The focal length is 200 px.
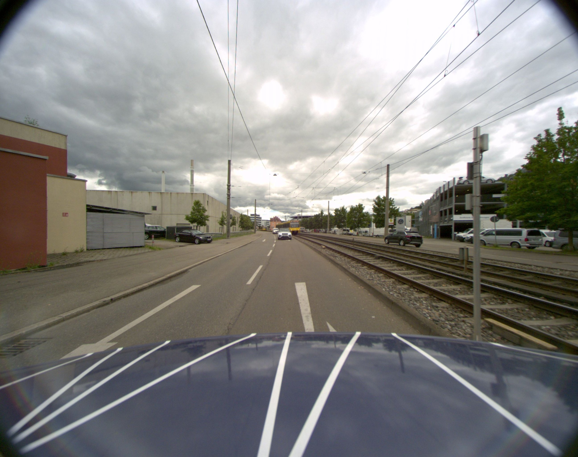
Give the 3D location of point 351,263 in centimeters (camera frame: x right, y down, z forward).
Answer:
(288, 152, 959)

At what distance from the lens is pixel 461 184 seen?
3035 centimetres

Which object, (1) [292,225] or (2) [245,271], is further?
(1) [292,225]

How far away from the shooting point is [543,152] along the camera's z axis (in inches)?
580

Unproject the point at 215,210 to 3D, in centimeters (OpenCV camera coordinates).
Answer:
(-1502, -409, 4105)

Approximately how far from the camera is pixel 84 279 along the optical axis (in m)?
6.53

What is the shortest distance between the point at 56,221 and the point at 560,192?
29.7m

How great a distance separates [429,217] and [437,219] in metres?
6.79

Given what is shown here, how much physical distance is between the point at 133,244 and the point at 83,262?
419cm

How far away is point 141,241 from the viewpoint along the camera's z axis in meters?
13.3

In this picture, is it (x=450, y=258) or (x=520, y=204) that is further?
(x=520, y=204)

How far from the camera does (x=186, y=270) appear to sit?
335 inches

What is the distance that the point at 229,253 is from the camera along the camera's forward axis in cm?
1455

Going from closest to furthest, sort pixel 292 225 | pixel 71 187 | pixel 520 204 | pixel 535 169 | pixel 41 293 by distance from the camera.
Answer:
pixel 41 293
pixel 71 187
pixel 535 169
pixel 520 204
pixel 292 225

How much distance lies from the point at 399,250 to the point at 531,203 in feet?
34.6

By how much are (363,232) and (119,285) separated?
5134 cm

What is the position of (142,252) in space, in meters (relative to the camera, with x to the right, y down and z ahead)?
(-9.10, 1.35, 12.55)

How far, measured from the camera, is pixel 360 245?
1740cm

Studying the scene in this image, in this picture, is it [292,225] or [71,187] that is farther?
[292,225]

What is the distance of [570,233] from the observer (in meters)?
14.3

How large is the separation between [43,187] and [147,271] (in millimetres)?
4638

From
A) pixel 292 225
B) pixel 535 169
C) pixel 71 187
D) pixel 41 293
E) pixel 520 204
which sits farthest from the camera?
pixel 292 225

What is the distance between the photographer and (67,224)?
1036cm
